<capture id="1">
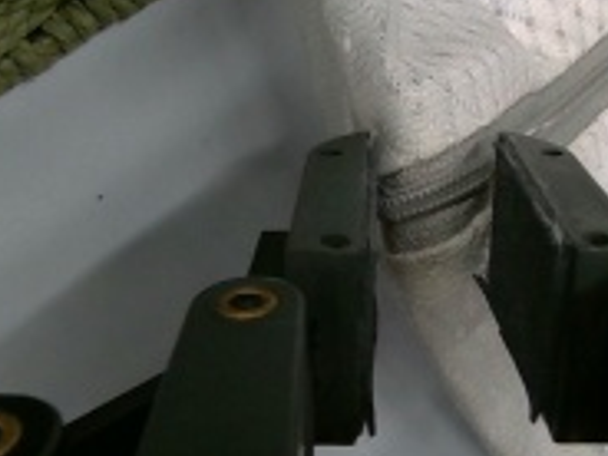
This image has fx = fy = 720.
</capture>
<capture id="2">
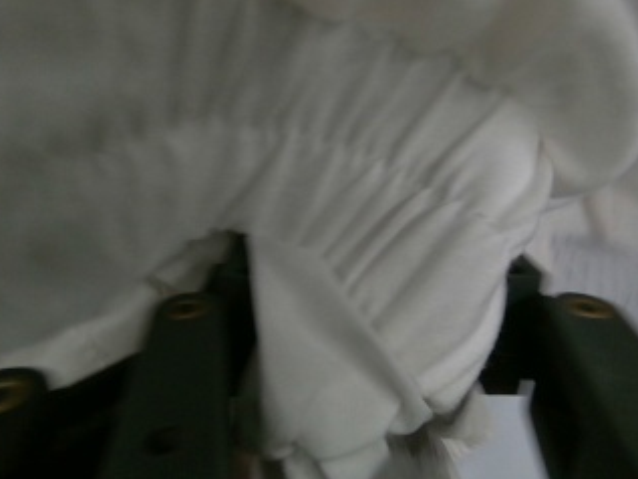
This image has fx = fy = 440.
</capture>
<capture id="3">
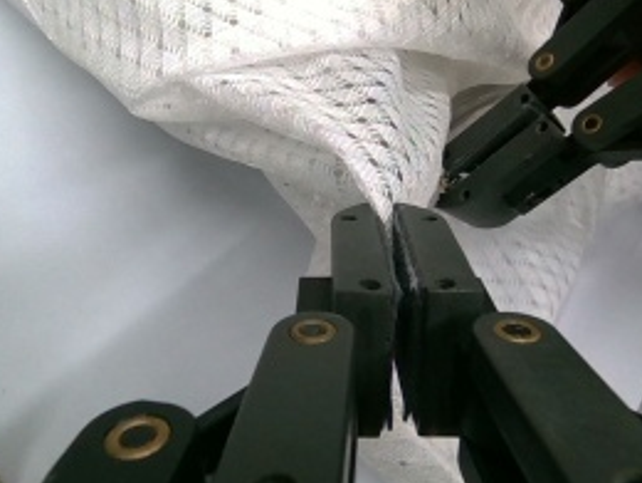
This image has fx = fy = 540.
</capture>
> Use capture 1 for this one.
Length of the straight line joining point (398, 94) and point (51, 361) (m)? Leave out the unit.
0.072
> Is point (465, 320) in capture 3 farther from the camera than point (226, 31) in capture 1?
Nope.
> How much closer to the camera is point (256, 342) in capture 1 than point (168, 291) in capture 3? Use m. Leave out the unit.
0.088
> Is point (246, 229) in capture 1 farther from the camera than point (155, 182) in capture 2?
Yep.
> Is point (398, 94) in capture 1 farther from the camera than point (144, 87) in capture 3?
Nope.
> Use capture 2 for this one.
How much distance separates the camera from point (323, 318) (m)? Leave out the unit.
0.076
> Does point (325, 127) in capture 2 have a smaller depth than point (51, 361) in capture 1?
Yep.
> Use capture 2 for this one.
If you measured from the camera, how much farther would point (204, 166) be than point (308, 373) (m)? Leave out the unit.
0.021
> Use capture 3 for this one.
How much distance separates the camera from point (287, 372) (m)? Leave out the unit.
0.066
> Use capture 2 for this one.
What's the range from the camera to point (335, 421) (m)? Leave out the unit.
0.071
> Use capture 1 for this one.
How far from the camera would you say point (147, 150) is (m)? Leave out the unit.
0.132
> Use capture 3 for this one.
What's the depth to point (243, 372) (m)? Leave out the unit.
0.149
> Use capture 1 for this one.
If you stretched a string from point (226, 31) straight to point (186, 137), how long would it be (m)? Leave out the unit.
0.022
